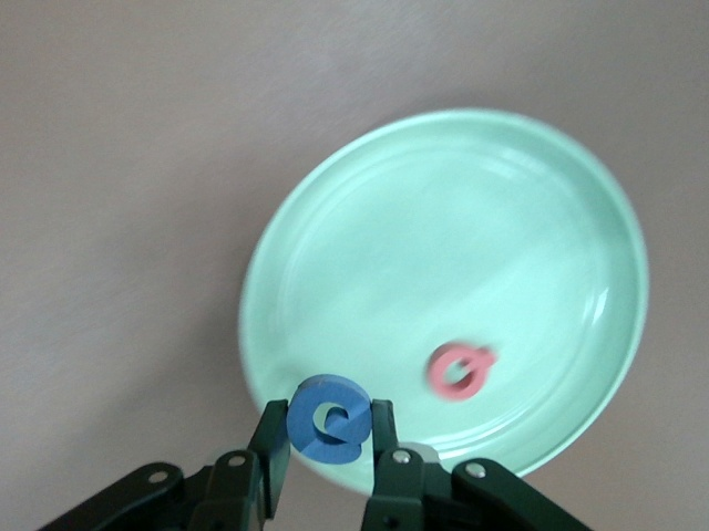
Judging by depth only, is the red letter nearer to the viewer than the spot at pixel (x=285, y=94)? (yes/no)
no
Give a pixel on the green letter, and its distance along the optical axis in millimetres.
I can't spot any green letter.
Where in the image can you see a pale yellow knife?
I can't spot any pale yellow knife.
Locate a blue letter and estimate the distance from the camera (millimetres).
(x=327, y=433), 159mm
